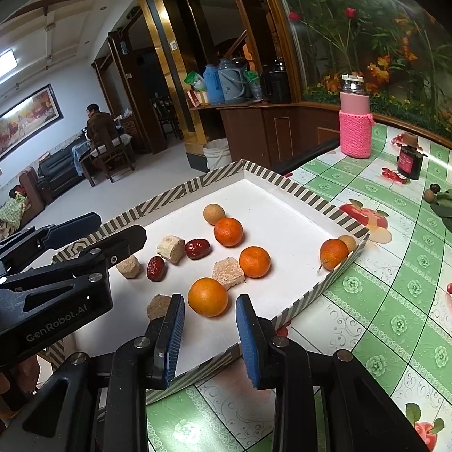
For my lab report, what is the width of the big orange at (228, 231), in centimetres? Number only. 3.2
Next, the distance between the big orange at (228, 231) and the striped tray at (57, 352). Measure in centimetres. Number only. 21.8
